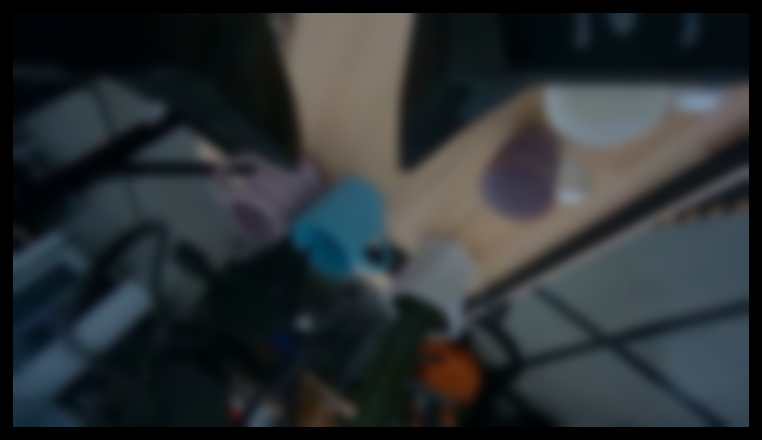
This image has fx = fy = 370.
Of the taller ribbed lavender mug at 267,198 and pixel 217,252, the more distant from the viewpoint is pixel 217,252.
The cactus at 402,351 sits 0.58 meters from the camera.
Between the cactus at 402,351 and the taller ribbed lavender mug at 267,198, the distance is 0.32 meters.
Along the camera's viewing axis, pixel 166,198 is 3.43 meters out.
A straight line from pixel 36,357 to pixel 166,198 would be 2.92 meters long.
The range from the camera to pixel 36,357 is 4.36 meters.
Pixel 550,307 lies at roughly 2.03 meters from the camera.
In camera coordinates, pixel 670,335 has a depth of 1.76 meters.
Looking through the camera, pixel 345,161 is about 0.46 meters away.
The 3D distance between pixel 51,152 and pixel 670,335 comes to 5.61 meters.
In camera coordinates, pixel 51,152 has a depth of 4.04 meters.
